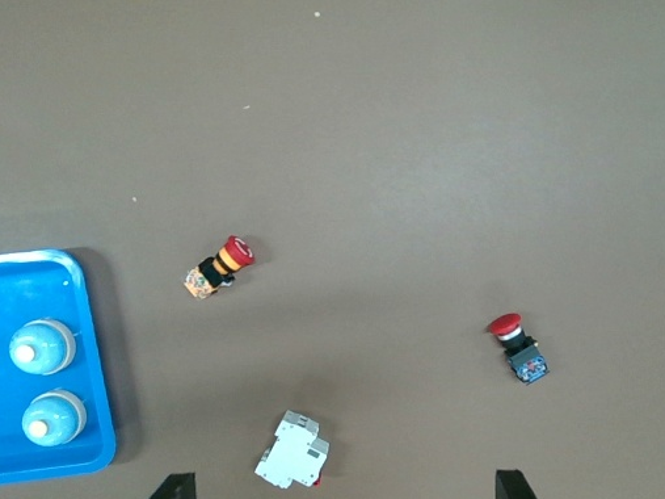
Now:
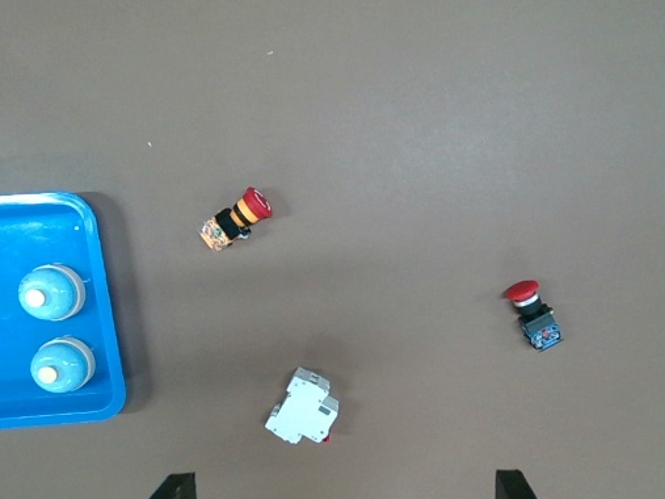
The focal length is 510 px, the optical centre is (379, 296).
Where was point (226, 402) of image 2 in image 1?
[216, 449]
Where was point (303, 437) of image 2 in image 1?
[293, 482]
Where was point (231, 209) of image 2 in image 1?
[214, 258]
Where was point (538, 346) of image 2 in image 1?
[525, 378]
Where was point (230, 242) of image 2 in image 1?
[213, 290]
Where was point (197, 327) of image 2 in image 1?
[185, 375]
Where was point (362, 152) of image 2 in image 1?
[339, 197]
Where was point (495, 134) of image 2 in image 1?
[468, 173]
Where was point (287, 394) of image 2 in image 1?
[276, 438]
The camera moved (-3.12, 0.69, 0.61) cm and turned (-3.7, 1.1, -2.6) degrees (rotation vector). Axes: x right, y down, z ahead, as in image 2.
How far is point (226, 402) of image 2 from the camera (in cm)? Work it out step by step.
Match in image 1: (216, 449)
Lens distortion: small
Without the rotation = (216, 449) rotated by (3.7, -1.1, 2.6) degrees = (202, 407)
Shift in x = 202 - 226 = -24 px
Pixels from centre = 202 - 379 = -177 px
Depth = (focal length × move right - pixels from centre × move ahead) / shift = (510 × (-3.12) - (-177) × 0.61) / (-24) = (-1591.2 - (-107.97)) / (-24) = -1483.23 / (-24) = 61.8 cm
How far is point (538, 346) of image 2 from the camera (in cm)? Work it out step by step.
Match in image 1: (525, 378)
Lens distortion: small
Without the rotation = (525, 378) rotated by (3.7, -1.1, 2.6) degrees = (510, 350)
Shift in x = 510 - 538 = -28 px
Pixels from centre = 510 - 379 = 131 px
Depth = (focal length × move right - pixels from centre × move ahead) / shift = (510 × (-3.12) - 131 × 0.61) / (-28) = (-1591.2 - 79.91) / (-28) = -1671.11 / (-28) = 59.7 cm
